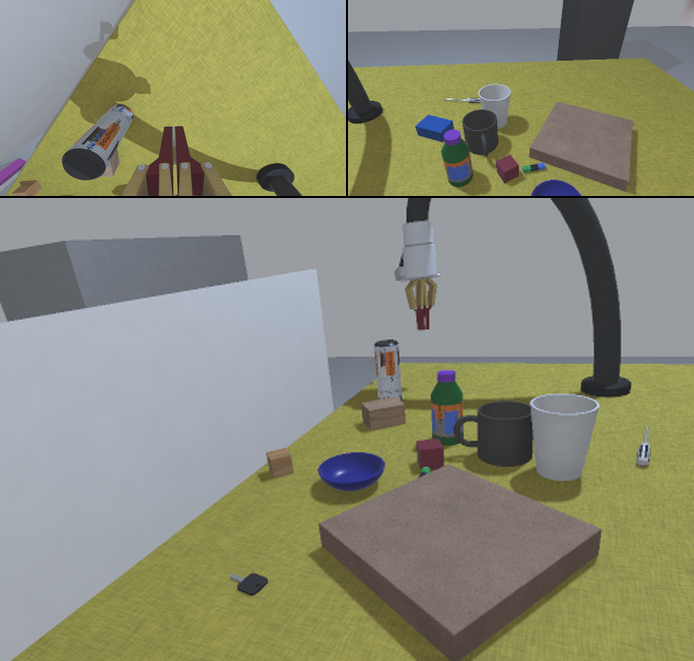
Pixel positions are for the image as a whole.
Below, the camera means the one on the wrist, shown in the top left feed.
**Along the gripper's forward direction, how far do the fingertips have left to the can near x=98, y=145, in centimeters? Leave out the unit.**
2.0

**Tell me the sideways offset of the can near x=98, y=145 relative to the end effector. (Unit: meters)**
left 0.098

